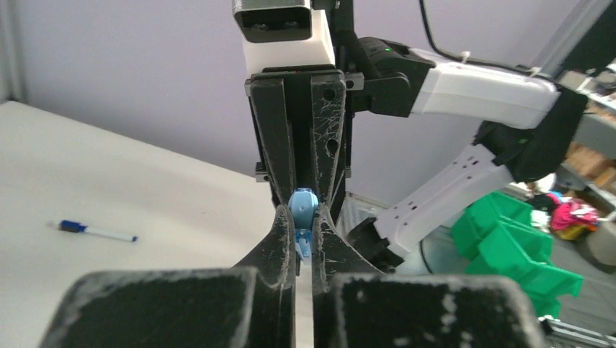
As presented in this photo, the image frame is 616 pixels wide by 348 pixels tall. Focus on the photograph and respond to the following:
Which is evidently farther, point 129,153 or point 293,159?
point 129,153

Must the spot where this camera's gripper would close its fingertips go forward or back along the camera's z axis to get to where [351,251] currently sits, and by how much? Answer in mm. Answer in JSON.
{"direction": "back", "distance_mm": 58}

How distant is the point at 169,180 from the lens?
62.9 centimetres

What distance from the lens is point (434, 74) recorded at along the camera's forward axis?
0.303 meters

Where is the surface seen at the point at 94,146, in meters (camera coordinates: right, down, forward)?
(-0.434, -0.057, 0.625)

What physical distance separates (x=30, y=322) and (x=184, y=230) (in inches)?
8.79

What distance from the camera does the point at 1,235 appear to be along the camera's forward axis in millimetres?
425

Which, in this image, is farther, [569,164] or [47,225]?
[569,164]

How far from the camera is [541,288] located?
0.620 meters

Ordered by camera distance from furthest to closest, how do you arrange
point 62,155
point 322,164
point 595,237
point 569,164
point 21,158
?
1. point 569,164
2. point 595,237
3. point 62,155
4. point 21,158
5. point 322,164

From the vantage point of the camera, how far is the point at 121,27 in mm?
619

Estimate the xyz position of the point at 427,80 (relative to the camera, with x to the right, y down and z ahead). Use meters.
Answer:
(0.115, -0.092, 0.304)

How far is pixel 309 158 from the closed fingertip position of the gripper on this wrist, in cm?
7.8

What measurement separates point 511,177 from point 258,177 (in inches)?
13.61

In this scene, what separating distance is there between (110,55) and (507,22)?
0.807 meters

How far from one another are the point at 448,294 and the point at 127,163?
70.3 centimetres

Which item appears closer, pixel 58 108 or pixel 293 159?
pixel 293 159

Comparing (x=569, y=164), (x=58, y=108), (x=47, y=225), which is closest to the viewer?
(x=47, y=225)

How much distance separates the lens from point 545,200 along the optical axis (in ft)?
10.769

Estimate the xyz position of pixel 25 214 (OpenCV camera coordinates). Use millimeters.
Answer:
(-423, 59, 461)

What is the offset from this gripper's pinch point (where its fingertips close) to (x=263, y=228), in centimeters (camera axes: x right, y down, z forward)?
(-9.0, 8.8, 47.1)

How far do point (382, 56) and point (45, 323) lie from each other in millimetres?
478

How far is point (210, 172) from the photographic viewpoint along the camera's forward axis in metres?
0.693

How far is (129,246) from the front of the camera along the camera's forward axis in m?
0.480

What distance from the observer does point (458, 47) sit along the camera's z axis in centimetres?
63.1

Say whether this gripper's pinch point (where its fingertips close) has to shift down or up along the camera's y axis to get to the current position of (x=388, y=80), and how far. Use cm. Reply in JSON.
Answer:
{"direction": "up", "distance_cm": 10.2}

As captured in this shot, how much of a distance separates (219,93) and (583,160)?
431.9cm
